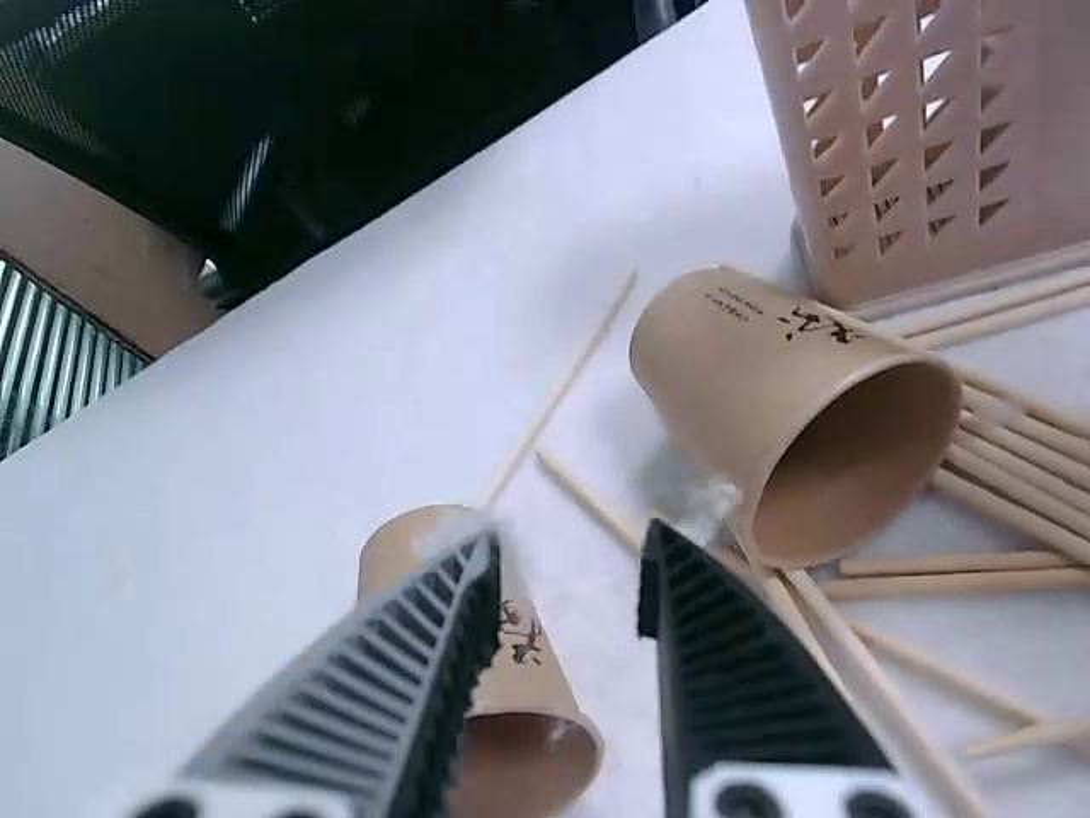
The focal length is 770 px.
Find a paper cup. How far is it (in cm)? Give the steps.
Pixel: (849, 452)
Endpoints: (630, 360), (920, 491)
Size in pixels = √((920 − 630)² + (491 − 360)²) = 318 px
Actual size ≈ 9.7 cm
Distance from the camera = focal length × actual size / size in pixels = 770 × 9.7 / 318 = 23.5 cm
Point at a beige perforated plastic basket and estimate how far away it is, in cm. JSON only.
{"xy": [932, 118], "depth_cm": 22.5}
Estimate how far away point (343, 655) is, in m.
0.096
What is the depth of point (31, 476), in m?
0.477
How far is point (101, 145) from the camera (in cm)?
63.0
